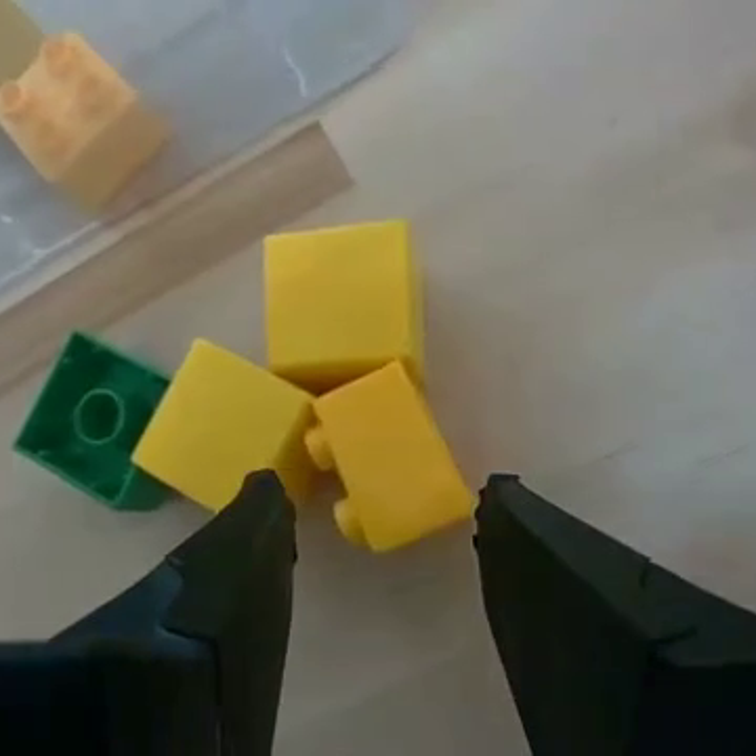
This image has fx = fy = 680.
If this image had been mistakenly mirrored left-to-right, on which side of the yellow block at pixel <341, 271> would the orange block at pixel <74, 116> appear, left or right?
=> Right
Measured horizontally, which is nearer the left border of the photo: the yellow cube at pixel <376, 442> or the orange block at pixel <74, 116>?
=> The orange block
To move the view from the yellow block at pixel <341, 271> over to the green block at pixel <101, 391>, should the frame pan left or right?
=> Left
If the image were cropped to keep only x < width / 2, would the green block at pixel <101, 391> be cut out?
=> No
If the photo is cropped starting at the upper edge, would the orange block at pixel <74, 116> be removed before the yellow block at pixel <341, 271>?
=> Yes
